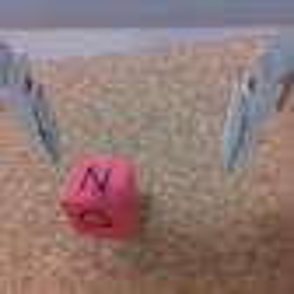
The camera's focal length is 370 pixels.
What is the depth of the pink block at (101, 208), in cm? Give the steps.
Actual size ≈ 4.7 cm
Opposite edges: (101, 159), (101, 236)
Size in pixels = 236 - 159 = 77 px
Depth = focal length * actual size / size in pixels = 370 * 4.7 / 77 = 22.6 cm
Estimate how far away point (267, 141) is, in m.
0.27
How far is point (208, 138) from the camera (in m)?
0.29
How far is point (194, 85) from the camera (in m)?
0.34
